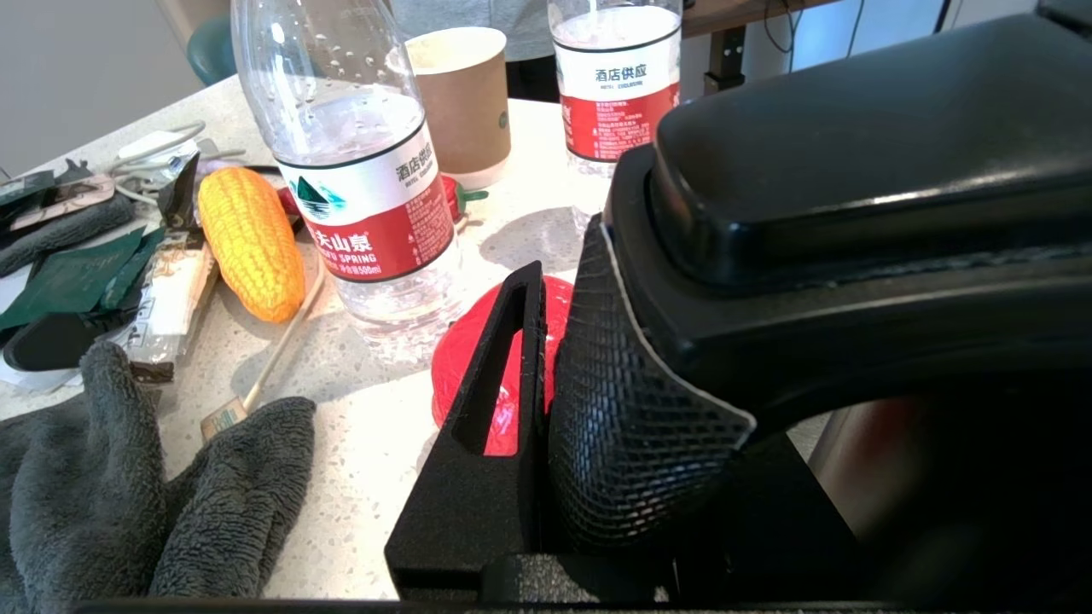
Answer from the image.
the toy corn cob located at (251, 242) span across:
1.8 inches
the tan paper cup located at (465, 102) vs the grey cloth located at (127, 495) closest:
the grey cloth
real distance the grey cloth located at (127, 495) to the tan paper cup located at (465, 102):
11.1 inches
